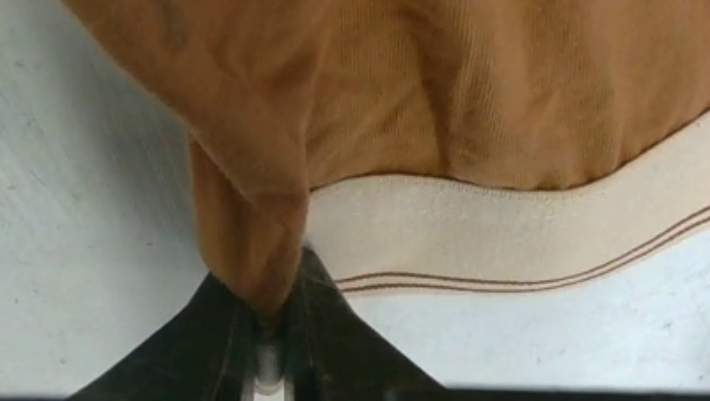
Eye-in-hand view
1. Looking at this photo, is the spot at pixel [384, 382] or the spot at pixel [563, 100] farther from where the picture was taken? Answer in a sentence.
Ranking the spot at pixel [384, 382] and the spot at pixel [563, 100] by depth, the farther comes out as the spot at pixel [563, 100].
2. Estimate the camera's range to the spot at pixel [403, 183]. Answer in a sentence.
Measured from the camera, the spot at pixel [403, 183] is 147 mm away.
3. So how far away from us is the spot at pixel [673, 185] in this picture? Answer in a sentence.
From where the picture was taken, the spot at pixel [673, 185] is about 175 mm away.
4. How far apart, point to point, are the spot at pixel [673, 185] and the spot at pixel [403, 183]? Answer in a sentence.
The estimated distance from the spot at pixel [403, 183] to the spot at pixel [673, 185] is 67 mm.
